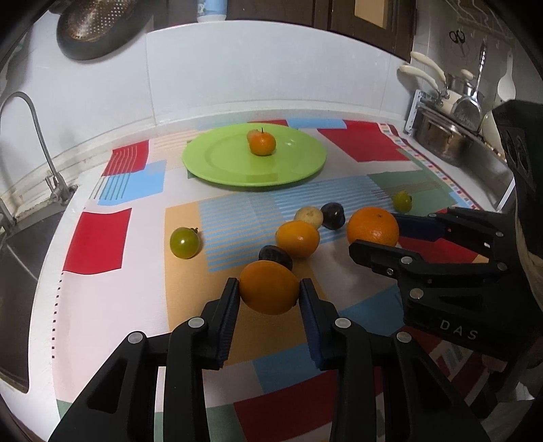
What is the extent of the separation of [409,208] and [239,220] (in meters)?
0.215

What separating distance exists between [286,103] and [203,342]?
0.470 meters

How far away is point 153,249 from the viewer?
0.186m

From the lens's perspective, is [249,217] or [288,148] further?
[288,148]

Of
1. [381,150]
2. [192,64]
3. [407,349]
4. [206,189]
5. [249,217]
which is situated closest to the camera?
[407,349]

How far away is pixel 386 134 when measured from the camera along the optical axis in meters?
0.462

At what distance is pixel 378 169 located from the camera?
0.320 meters

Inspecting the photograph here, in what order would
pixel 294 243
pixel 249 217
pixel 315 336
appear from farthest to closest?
1. pixel 249 217
2. pixel 294 243
3. pixel 315 336

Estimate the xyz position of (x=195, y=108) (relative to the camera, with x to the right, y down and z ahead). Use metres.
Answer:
(-0.149, -0.247, 0.350)

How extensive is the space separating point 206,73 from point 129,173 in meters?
0.237

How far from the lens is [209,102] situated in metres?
0.352

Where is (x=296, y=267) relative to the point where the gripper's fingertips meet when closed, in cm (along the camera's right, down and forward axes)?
(2.4, -0.3, 5.0)

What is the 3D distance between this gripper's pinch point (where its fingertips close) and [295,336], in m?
0.047

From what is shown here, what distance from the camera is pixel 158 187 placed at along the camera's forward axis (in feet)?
0.844

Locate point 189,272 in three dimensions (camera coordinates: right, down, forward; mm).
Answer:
(-70, 37, 172)

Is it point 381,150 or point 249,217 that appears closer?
point 249,217

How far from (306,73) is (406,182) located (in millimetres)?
311

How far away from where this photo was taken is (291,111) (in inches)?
16.02

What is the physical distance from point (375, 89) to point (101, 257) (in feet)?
2.225

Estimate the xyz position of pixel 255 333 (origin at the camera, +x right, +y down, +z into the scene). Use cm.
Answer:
(-1.0, 7.5, 13.9)

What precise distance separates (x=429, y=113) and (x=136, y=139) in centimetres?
75.5

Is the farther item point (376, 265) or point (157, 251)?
point (157, 251)

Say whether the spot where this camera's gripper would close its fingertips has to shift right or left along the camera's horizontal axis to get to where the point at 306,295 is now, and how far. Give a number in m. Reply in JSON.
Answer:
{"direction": "right", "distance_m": 0.019}

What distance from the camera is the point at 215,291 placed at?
161mm

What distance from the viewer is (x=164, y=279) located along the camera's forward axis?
0.539 feet

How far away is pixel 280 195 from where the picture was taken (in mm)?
250

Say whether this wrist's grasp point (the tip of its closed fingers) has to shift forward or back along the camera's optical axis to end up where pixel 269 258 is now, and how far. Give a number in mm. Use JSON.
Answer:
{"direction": "forward", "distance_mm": 28}
